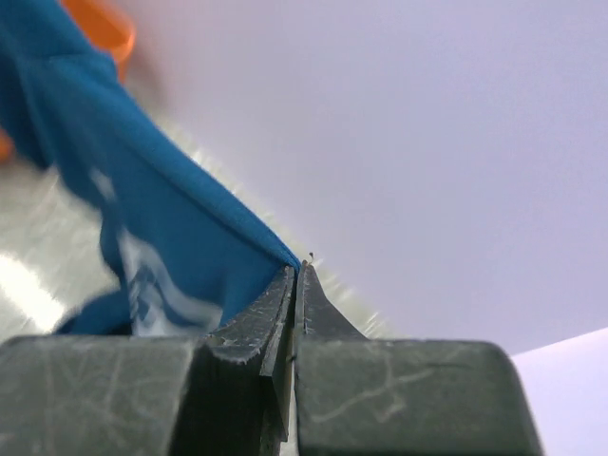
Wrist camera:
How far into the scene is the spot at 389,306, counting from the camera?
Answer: 767 mm
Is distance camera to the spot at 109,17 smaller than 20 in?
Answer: no
